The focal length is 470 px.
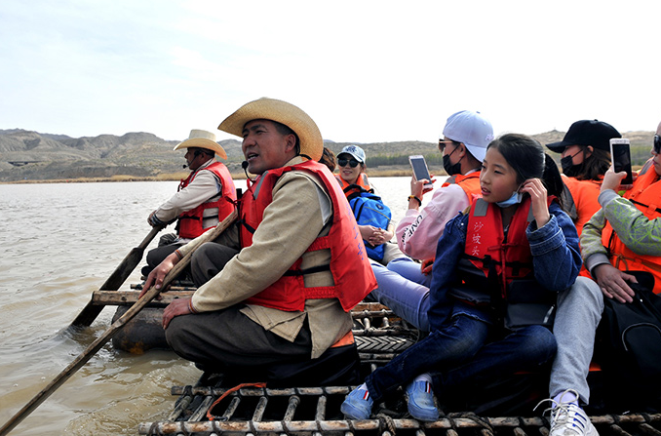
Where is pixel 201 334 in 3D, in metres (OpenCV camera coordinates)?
(-0.74, 0.66, 2.68)

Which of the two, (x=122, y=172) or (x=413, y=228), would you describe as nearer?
(x=413, y=228)

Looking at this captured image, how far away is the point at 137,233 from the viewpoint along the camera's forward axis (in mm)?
14190

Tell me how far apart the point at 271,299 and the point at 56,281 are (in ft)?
23.6

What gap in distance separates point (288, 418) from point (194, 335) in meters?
0.72

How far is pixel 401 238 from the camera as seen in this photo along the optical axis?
3276 mm

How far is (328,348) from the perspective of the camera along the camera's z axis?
9.04 ft

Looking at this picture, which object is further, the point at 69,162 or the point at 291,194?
the point at 69,162

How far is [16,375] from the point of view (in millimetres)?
4517

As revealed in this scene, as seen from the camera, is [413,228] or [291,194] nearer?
[291,194]

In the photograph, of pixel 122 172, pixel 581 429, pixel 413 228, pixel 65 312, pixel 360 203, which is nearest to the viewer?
pixel 581 429

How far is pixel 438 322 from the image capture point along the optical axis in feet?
8.74

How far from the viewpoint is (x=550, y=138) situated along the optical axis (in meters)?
65.7

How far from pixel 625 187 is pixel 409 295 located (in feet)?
5.06

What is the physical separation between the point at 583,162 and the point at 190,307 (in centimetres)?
306

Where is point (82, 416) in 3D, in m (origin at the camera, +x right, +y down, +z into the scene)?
(-1.95, 1.56, 3.66)

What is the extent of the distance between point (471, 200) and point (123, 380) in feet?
11.4

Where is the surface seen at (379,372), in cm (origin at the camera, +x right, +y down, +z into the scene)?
(26, 81, 251)

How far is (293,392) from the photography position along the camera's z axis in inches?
105

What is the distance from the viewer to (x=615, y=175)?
281 centimetres

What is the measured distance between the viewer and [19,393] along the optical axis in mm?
4145

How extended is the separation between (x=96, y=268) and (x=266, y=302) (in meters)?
7.89

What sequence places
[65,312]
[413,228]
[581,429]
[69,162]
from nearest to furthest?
[581,429] → [413,228] → [65,312] → [69,162]
